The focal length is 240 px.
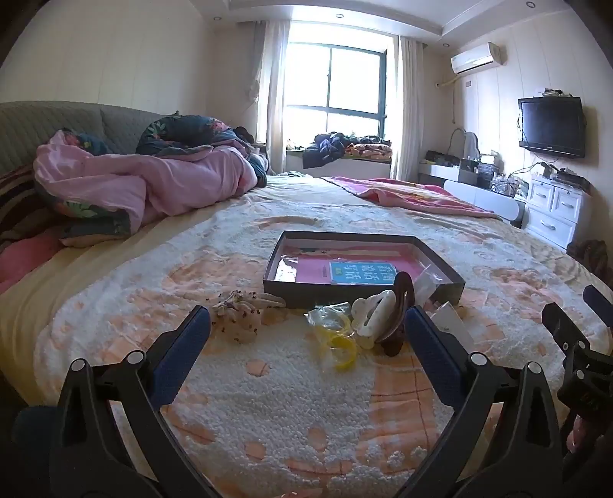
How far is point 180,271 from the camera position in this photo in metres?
0.380

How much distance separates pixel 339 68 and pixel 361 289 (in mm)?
3871

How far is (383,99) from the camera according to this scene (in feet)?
10.215

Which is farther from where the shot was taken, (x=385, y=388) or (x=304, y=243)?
(x=304, y=243)

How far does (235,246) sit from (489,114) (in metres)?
2.965

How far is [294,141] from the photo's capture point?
10.180 feet

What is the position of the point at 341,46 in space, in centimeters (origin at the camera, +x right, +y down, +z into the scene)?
(57.8, -315.3, 275.2)

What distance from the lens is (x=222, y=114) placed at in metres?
2.579

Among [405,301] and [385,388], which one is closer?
[385,388]

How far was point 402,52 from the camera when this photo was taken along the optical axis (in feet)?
7.237

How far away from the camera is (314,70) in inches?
114.56

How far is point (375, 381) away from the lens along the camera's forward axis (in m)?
0.191

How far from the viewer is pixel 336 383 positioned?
0.190 m

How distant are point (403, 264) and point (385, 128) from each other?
11.615 ft

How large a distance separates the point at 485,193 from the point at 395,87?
196.2cm

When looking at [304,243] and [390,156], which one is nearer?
[304,243]

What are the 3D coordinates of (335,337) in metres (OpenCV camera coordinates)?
(0.030, 0.094, 0.225)
